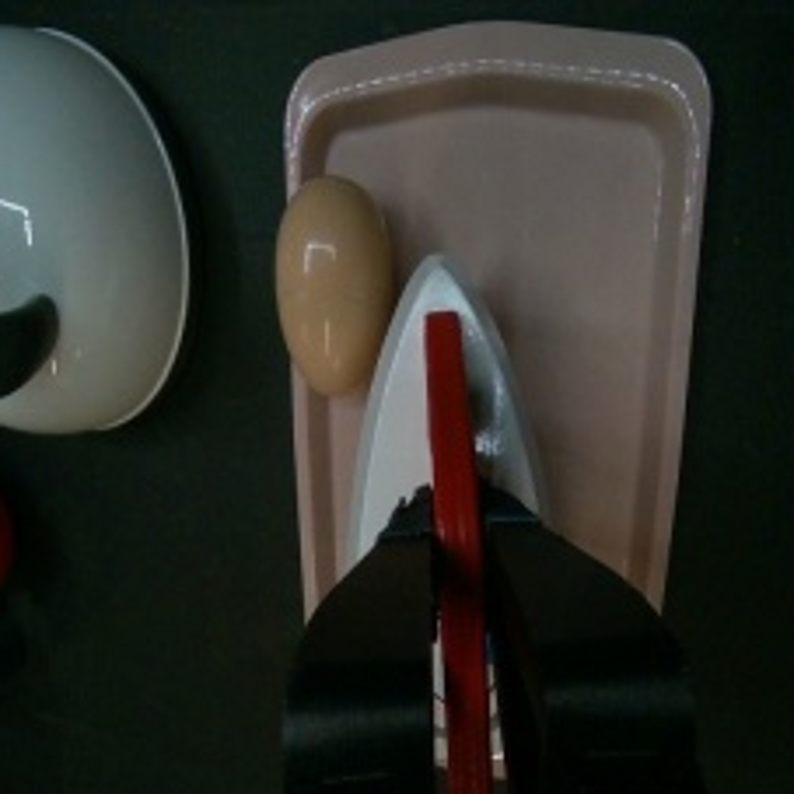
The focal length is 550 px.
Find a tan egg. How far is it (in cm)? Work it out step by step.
Pixel: (334, 253)
Endpoints: (278, 285), (393, 285)
Span in pixels = 393 - 278 = 115 px
True span ~ 4.1 cm
Depth = focal length * true span / span in pixels = 550 * 4.1 / 115 = 19.6 cm
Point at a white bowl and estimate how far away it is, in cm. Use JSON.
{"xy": [78, 204], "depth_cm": 19.8}
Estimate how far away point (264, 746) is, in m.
0.29
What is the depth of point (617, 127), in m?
0.20
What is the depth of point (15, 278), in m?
0.19
